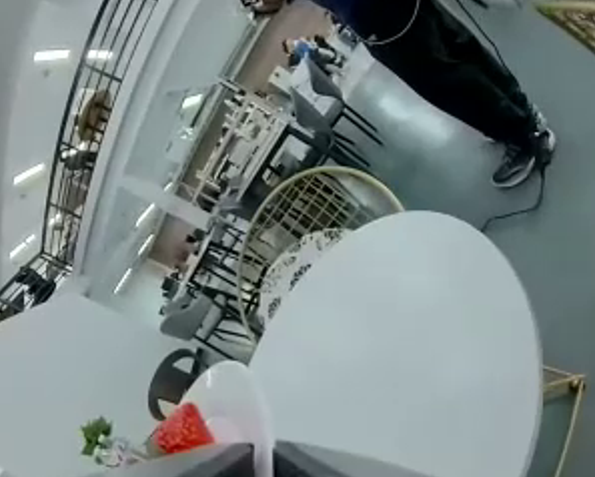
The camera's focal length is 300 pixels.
Give me the depth of the table at (401, 349). Use a full sentence.
Answer: The distance from the camera to the table at (401, 349) is 0.27 meters.
How far does the camera sit from the surface at (527, 431)? Use a full sentence.
Answer: In this image, the depth of the surface at (527, 431) is roughly 0.14 meters.
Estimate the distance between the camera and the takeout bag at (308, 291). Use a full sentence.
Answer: I'd need a view that shows the takeout bag, and this one doesn't.
